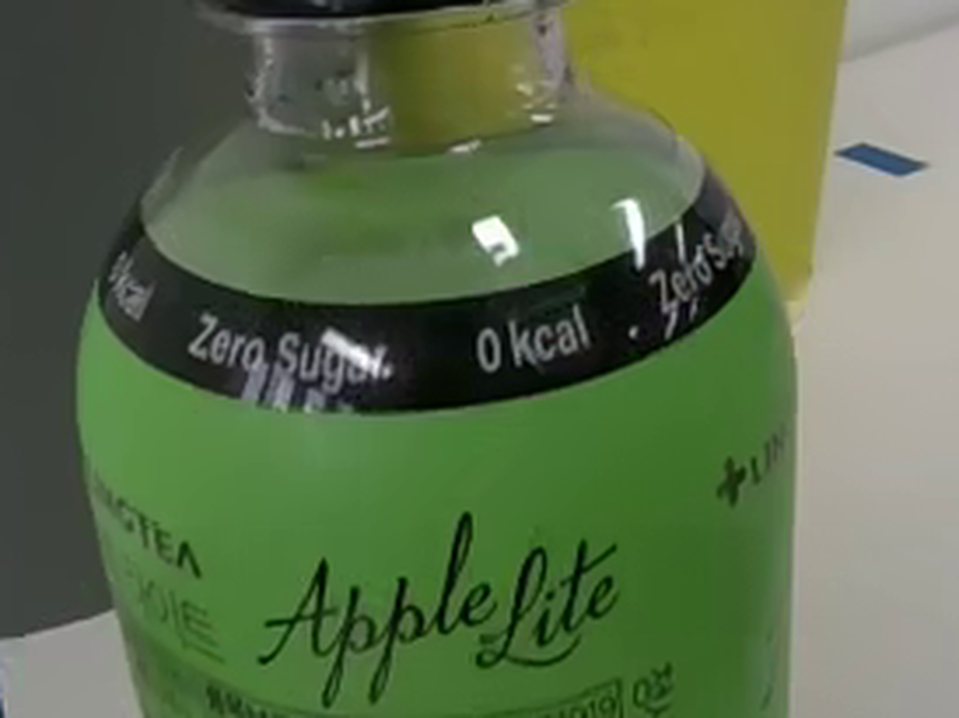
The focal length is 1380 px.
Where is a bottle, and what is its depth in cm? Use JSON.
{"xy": [442, 656], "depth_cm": 10.0}
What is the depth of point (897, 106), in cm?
64.1
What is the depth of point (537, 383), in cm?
9.6
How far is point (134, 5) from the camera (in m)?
0.281
